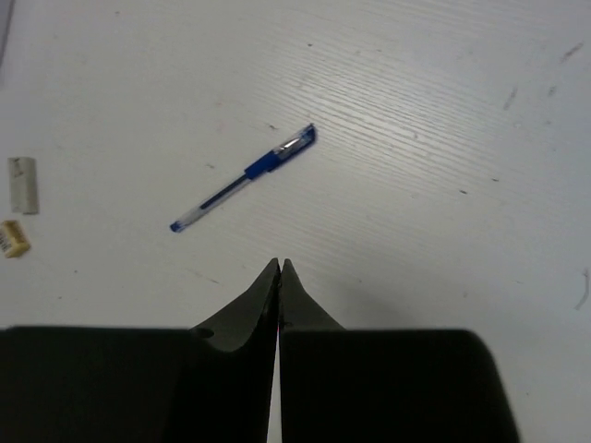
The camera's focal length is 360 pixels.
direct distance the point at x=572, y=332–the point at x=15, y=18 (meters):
0.543
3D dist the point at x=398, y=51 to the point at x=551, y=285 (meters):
0.196
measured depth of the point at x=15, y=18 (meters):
0.345
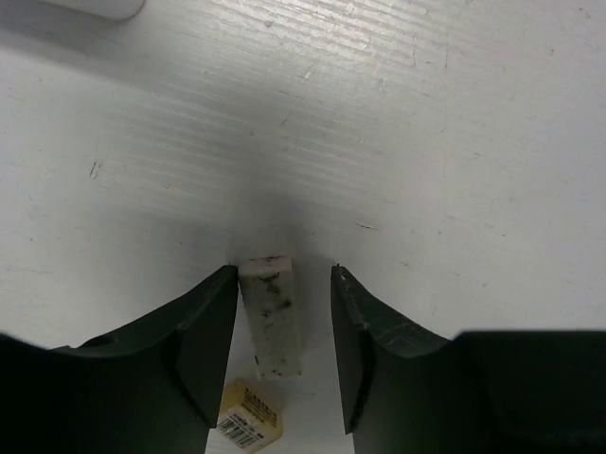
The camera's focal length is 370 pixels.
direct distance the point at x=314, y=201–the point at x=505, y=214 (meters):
0.078
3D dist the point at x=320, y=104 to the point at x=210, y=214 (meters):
0.057
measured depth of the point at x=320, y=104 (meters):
0.127
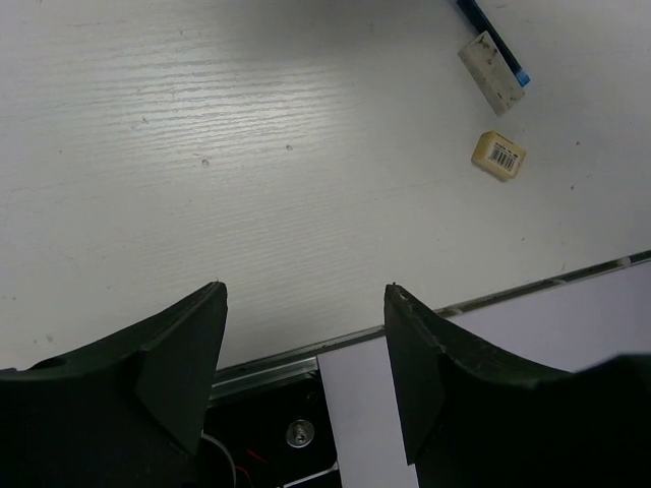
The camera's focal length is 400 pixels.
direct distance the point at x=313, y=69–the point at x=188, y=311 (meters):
0.201
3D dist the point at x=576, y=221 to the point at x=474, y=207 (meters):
0.095
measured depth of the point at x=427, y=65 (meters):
0.277
